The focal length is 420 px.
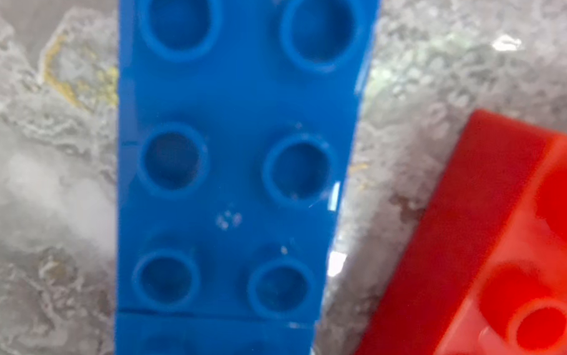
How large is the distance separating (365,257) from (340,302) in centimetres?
1.0

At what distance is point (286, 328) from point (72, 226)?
4.4cm

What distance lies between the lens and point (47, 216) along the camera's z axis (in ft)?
0.239

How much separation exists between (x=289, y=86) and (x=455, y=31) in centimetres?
3.7

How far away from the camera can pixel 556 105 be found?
8.5 cm

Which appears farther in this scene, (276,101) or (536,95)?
(536,95)

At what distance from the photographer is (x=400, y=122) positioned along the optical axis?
0.081 m

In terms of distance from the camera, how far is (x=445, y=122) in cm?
8.2

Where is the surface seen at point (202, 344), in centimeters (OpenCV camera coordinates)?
(-1.3, 2.4, 6.3)

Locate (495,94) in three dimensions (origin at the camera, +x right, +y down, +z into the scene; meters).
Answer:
(0.035, -0.013, 0.082)

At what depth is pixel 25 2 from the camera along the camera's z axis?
0.204ft

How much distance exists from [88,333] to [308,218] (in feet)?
0.181

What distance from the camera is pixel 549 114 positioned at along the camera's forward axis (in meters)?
0.085

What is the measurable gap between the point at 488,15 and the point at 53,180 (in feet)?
0.259

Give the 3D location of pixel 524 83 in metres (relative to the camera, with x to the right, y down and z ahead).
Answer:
(0.039, -0.015, 0.083)

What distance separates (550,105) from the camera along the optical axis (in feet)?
0.278

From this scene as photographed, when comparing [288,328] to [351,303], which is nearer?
[288,328]

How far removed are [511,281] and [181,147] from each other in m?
0.051

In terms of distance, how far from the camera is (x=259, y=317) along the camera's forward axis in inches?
2.50

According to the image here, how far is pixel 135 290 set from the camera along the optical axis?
0.186 feet

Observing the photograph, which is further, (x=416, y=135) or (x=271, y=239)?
(x=416, y=135)
